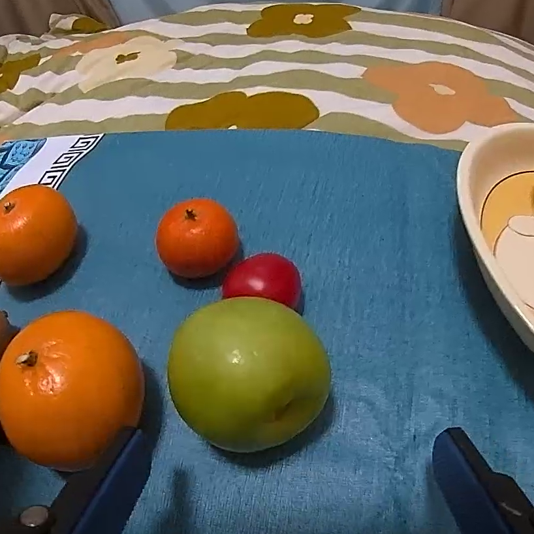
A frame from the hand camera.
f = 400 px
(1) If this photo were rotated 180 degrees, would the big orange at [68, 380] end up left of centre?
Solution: no
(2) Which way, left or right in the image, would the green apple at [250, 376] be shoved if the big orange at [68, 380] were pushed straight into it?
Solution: right
